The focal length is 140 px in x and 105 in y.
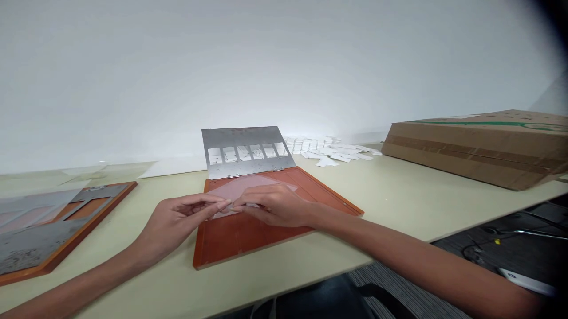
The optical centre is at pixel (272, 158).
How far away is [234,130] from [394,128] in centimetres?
64.9

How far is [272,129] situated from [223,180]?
313 mm

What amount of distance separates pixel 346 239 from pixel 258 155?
1.506ft

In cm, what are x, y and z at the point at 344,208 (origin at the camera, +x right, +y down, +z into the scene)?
(14.9, 13.8, 29.0)

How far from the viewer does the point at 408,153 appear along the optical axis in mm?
560

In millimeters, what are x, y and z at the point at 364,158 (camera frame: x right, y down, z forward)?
(392, -5, 596)

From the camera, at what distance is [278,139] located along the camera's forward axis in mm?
530

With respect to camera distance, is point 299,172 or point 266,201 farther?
point 299,172

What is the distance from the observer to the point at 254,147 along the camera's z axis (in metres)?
0.646

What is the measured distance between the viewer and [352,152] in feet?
2.135

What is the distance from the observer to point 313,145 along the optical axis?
691 mm

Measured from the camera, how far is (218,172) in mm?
419

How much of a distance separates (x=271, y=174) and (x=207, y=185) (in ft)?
0.615

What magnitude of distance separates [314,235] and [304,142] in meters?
0.519

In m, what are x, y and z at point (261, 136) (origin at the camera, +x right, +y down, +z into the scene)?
(-0.042, -0.113, 0.522)

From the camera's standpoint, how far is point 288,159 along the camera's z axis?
0.496 meters

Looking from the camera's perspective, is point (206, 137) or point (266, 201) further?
point (206, 137)

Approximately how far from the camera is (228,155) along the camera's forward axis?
0.645 meters

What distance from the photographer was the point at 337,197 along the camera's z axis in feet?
1.078

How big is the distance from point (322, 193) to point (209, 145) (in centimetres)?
39.4
